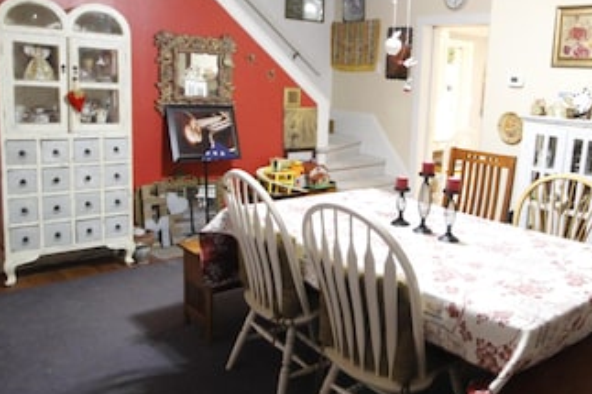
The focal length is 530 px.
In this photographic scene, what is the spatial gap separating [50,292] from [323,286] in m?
2.30

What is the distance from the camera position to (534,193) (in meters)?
2.63

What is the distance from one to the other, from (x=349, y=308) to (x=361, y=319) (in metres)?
0.06

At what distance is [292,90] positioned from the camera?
474 centimetres

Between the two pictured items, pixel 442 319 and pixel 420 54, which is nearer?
pixel 442 319

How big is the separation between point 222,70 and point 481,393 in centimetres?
359

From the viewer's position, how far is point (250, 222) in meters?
2.12

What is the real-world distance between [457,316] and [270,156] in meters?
3.48

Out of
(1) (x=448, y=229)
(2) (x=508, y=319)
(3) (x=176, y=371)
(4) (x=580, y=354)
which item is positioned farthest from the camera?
(3) (x=176, y=371)

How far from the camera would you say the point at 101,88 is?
3.71 metres

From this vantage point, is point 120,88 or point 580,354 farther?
point 120,88

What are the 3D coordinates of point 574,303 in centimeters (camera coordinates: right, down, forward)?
(85, 32, 150)

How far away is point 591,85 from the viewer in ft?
10.3

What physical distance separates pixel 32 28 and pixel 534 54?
127 inches

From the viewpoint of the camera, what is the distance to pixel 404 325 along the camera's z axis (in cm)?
163

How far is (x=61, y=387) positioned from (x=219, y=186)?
7.40 ft

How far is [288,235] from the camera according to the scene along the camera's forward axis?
1895 millimetres

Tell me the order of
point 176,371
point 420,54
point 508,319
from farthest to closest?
1. point 420,54
2. point 176,371
3. point 508,319

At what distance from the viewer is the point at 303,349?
2.75m

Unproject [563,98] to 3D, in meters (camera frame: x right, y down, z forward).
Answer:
(1.73, -0.64, 3.11)

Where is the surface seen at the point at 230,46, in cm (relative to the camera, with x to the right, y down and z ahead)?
(-51, -125, 439)

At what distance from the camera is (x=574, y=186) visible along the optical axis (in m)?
2.71

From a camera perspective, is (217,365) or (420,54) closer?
(217,365)
